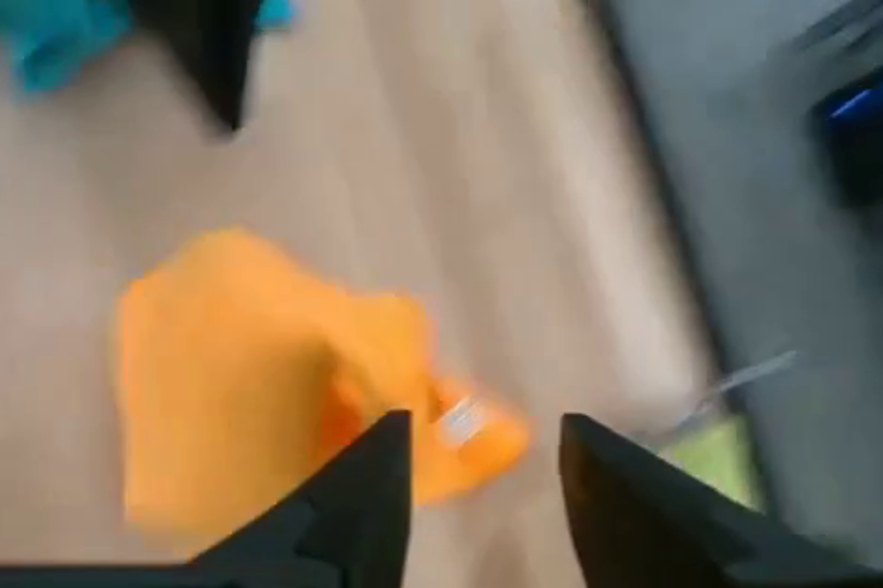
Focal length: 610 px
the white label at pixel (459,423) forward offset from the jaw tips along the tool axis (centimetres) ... 22.5
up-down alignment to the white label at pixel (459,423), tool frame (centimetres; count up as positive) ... -12.2
